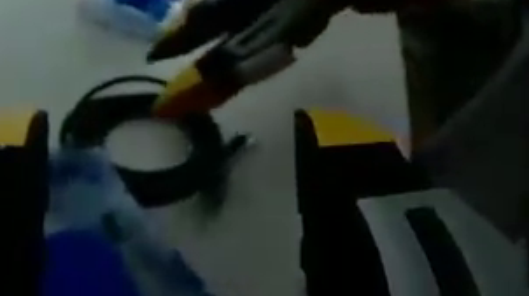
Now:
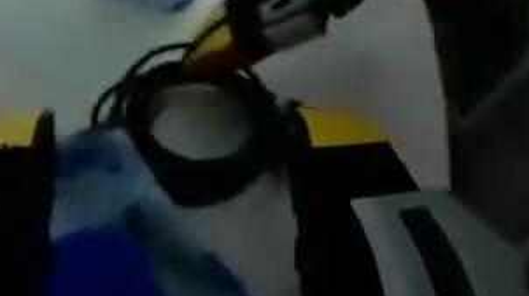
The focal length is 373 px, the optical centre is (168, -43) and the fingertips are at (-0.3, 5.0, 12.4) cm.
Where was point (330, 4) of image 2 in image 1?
[297, 33]
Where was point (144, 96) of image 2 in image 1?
[123, 118]
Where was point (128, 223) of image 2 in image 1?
[106, 227]
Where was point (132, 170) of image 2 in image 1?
[109, 180]
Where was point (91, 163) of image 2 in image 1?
[76, 173]
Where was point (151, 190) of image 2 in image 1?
[125, 197]
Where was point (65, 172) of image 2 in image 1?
[55, 178]
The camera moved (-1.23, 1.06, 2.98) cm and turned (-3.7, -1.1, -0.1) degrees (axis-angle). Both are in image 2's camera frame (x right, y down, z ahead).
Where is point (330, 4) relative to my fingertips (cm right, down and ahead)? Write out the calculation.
Match in image 1: (297, 33)
Lens distortion: too large to triangulate
Depth: about 19.1 cm
Right of the camera: about 8.9 cm
Down from the camera: about 2.6 cm
From the fingertips = (right, down, depth) - fingertips = (8.9, 2.6, 19.1) - (-0.3, 5.0, 12.4) = (9.2, -2.4, 6.7) cm
If I closed now, would that point be between the fingertips? no
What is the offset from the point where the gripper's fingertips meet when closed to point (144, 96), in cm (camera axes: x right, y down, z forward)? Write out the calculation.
Match in image 1: (123, 118)
Lens distortion: too large to triangulate
Depth: about 23.3 cm
Right of the camera: about -1.6 cm
Down from the camera: about 9.2 cm
From the fingertips = (right, down, depth) - fingertips = (-1.6, 9.2, 23.3) - (-0.3, 5.0, 12.4) = (-1.3, 4.2, 10.9) cm
If I closed now, would that point be between the fingertips? no
